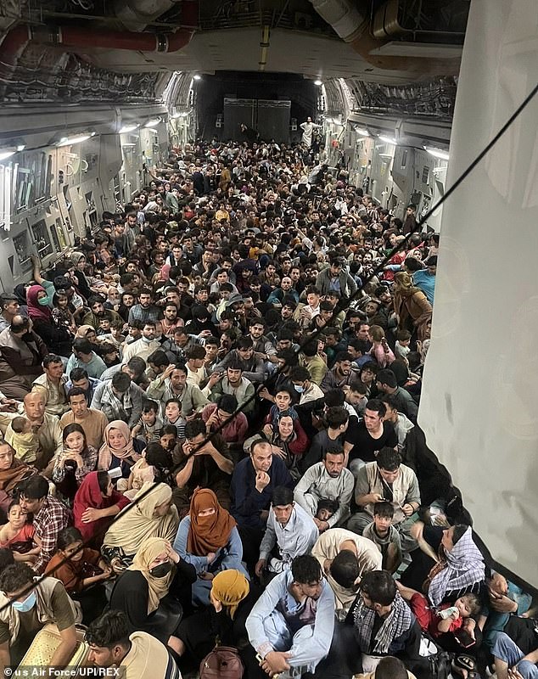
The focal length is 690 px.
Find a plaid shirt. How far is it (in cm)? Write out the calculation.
Pixel: (49, 529)
Edge pixels: (40, 574), (55, 498)
Size in the image = sqrt((55 - 40)^2 + (574 - 498)^2) = 77 px
Real size: about 49.9 cm
Depth = focal length * real size / size in the image = 690 * 49.9 / 77 = 447.2 cm
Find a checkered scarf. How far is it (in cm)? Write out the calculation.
Pixel: (386, 629)
Edge pixels: (358, 640), (410, 610)
Size in the image = sqrt((410 - 358)^2 + (640 - 610)^2) = 60 px
Real size: about 35.7 cm
Depth = focal length * real size / size in the image = 690 * 35.7 / 60 = 410.6 cm
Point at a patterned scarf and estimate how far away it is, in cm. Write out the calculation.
Pixel: (458, 569)
Edge pixels: (433, 603), (475, 545)
Size in the image = sqrt((475 - 433)^2 + (603 - 545)^2) = 72 px
Real size: about 43.9 cm
Depth = focal length * real size / size in the image = 690 * 43.9 / 72 = 420.7 cm
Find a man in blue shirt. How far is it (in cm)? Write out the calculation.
Pixel: (255, 494)
Edge pixels: (249, 567), (264, 440)
Size in the image = sqrt((264 - 249)^2 + (567 - 440)^2) = 128 px
Real size: about 89.7 cm
Depth = focal length * real size / size in the image = 690 * 89.7 / 128 = 483.5 cm
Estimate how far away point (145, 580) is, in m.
4.28
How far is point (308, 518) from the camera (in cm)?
473.9
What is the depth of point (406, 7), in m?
3.71
